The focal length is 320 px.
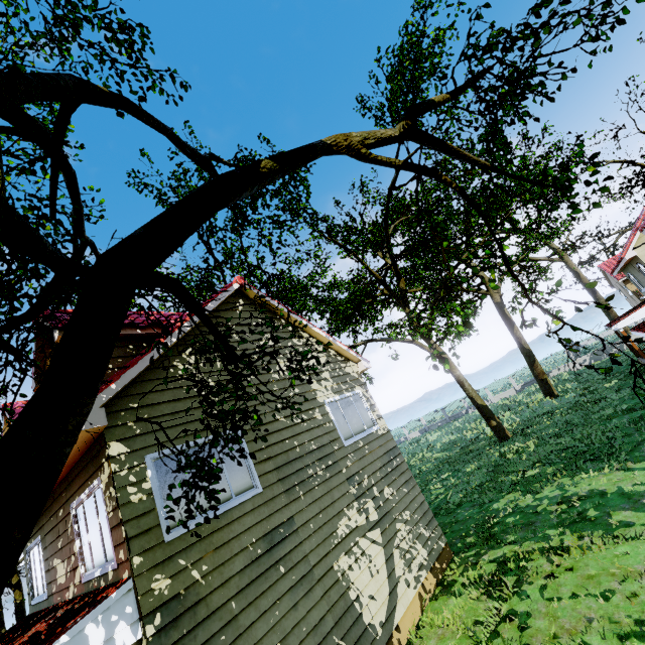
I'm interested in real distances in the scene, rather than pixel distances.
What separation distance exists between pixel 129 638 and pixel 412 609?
6.25 metres

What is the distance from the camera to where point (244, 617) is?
5.26 m

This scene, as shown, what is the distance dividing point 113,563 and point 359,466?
5.82 meters

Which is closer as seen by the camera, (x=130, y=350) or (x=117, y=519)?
(x=117, y=519)

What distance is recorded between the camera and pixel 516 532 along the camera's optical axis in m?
9.11

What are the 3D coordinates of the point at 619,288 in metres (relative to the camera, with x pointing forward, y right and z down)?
(45.59, 41.96, -4.77)

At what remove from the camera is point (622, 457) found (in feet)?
33.9

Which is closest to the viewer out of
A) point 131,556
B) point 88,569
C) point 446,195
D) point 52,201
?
point 52,201

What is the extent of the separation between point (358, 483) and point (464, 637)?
3480 mm

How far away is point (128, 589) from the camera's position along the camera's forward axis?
4531mm

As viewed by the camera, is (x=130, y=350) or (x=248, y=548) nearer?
(x=248, y=548)

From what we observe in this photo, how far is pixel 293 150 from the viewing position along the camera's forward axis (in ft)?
8.36

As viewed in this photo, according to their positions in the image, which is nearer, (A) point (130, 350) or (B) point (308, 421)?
(A) point (130, 350)

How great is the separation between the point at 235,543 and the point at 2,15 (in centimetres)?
1038

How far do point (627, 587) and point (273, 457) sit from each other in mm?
6835

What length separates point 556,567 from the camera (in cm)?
694

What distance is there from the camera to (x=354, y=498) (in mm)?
8203

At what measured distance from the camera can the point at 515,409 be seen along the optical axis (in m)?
26.2

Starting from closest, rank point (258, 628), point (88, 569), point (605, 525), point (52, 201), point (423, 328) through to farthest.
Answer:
point (52, 201) → point (258, 628) → point (88, 569) → point (605, 525) → point (423, 328)

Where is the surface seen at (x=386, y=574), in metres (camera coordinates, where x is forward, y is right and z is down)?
(7.58, 1.50, 5.93)

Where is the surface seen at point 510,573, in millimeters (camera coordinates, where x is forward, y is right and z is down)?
(7512, 4378, 5857)

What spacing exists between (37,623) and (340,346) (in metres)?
9.23

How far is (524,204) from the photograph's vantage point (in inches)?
801
